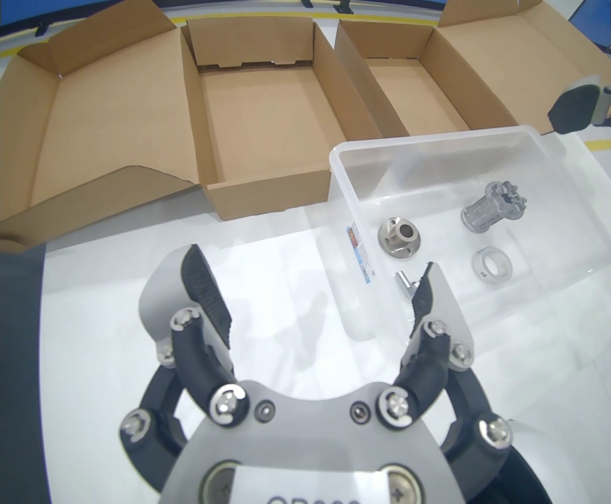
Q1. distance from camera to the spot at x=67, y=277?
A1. 244 mm

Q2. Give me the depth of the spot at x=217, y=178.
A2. 296 mm

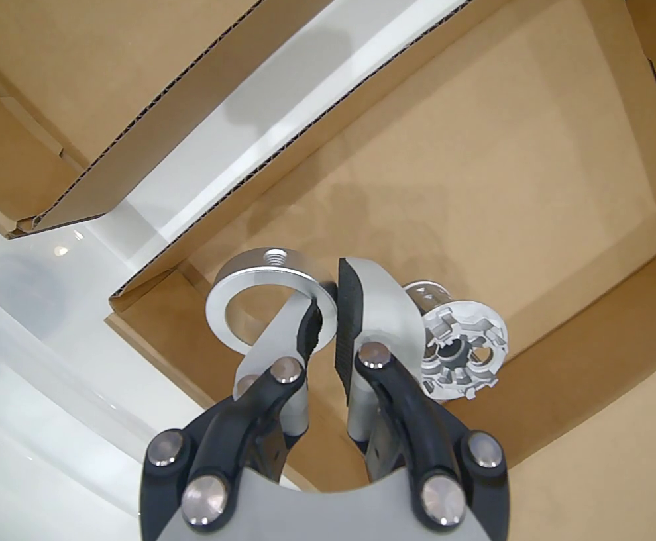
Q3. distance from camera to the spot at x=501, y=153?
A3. 185 mm

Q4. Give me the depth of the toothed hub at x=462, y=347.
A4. 169 mm

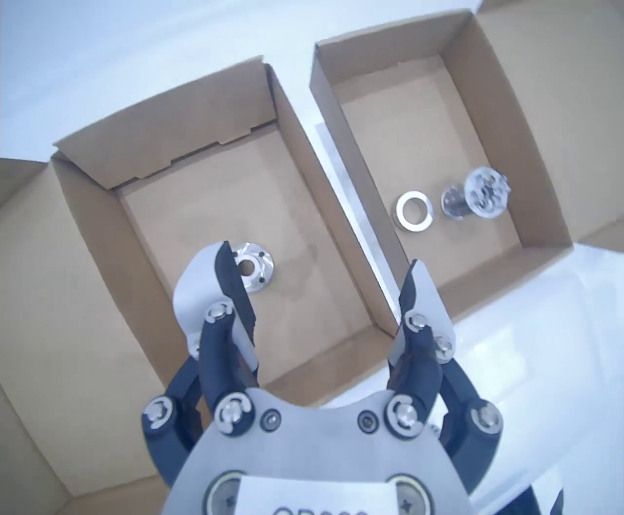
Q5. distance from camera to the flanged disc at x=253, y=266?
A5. 271 mm

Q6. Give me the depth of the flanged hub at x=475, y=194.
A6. 256 mm

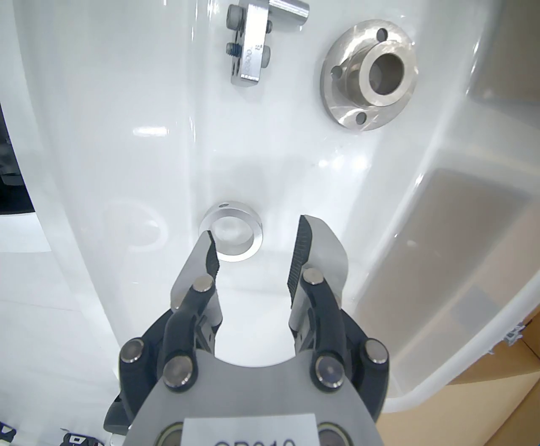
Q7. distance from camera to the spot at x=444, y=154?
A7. 126 mm

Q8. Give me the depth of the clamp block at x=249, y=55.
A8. 100 mm

